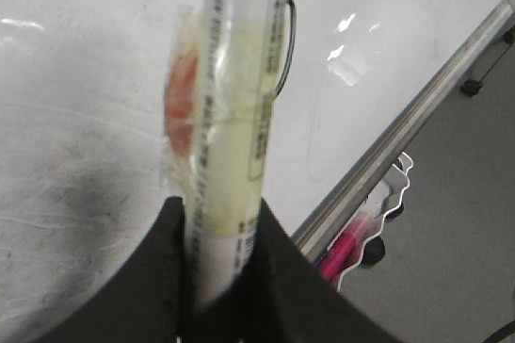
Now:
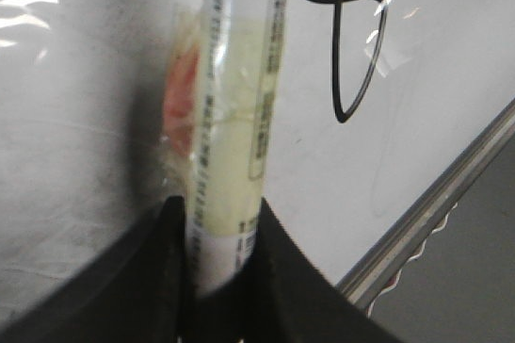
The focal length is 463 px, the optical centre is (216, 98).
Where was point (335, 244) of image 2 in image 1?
[279, 205]
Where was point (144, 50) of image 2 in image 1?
[92, 47]
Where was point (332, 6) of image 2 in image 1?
hidden
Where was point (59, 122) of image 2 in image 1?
[32, 104]
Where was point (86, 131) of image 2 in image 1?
[53, 111]
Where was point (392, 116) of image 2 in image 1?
[314, 95]
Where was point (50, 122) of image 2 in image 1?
[25, 104]
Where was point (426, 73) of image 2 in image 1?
[340, 59]
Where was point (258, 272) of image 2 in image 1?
on the gripper
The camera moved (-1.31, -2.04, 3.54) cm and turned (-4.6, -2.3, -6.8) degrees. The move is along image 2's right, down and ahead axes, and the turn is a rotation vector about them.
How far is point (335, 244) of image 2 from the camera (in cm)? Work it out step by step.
Match in image 1: (279, 205)
Lens distortion: small
With the camera's turn undone = (279, 205) rotated by (4.6, 2.3, 6.8) degrees = (286, 175)
Shift in y = 175 - 244 = -69 px
Pixels from centre = 175 - 98 = 77 px
Depth = (focal length * move down - pixels from centre * move ahead) / shift = (463 * (-2.04) - 77 * 3.54) / (-69) = (-944.52 - 272.58) / (-69) = -1217.1 / (-69) = 17.6 cm
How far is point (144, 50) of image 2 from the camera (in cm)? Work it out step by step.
Match in image 1: (92, 47)
Lens distortion: small
With the camera's turn undone = (92, 47) rotated by (4.6, 2.3, 6.8) degrees = (119, -4)
Shift in y = -4 - 50 = -54 px
Pixels from centre = -4 - 98 = -102 px
Depth = (focal length * move down - pixels from centre * move ahead) / shift = (463 * (-2.04) - (-102) * 3.54) / (-54) = (-944.52 - (-361.08)) / (-54) = -583.44 / (-54) = 10.8 cm
